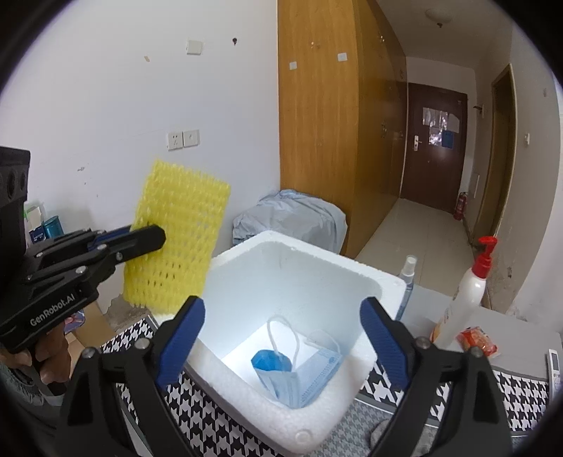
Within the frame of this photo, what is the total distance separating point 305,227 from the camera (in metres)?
1.169

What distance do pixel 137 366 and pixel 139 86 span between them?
1.081 m

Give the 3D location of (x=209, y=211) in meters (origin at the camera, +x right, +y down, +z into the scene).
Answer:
(-0.056, -0.022, 0.162)

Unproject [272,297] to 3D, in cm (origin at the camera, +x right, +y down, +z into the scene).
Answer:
(-1.2, 8.0, 28.7)

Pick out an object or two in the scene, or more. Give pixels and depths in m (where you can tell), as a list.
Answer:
- foam box (380, 285): 0.176 m
- small spray bottle (406, 281)
- sleeve (178, 246): 0.148 m
- houndstooth cloth (218, 422)
- red packet (477, 343)
- blue face mask (299, 369)

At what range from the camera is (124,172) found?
72.8cm

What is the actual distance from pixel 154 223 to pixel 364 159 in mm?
1424

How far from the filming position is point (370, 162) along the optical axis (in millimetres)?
1447

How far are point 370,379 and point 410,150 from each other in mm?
3662

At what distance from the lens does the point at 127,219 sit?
0.806 meters

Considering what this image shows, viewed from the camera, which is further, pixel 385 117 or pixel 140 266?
pixel 385 117

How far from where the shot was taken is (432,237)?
6.829ft

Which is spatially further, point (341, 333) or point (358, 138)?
point (358, 138)

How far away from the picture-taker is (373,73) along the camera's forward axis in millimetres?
1090

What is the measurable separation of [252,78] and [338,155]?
2.443 ft

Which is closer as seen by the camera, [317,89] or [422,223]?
[317,89]

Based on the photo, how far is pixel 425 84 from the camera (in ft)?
7.037

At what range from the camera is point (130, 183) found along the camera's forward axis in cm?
77.1
